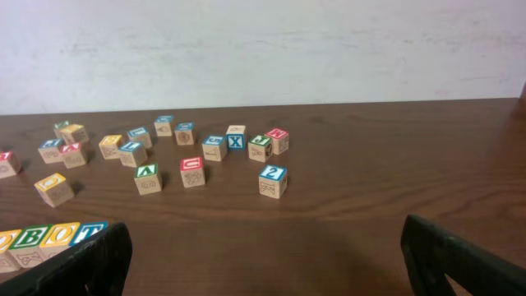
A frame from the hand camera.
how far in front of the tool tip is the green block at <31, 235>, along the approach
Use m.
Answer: 0.140 m.
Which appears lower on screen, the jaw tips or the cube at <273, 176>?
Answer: The jaw tips.
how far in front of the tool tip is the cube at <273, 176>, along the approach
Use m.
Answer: 0.225 m.
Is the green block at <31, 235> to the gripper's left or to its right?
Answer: Left.
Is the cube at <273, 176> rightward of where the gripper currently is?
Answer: Yes.
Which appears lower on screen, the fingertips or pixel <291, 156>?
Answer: The fingertips.
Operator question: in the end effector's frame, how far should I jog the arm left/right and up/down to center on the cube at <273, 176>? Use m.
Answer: Right by 0.015 m and down by 0.106 m.
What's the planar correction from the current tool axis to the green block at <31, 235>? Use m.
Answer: Left by 0.241 m and down by 0.129 m.
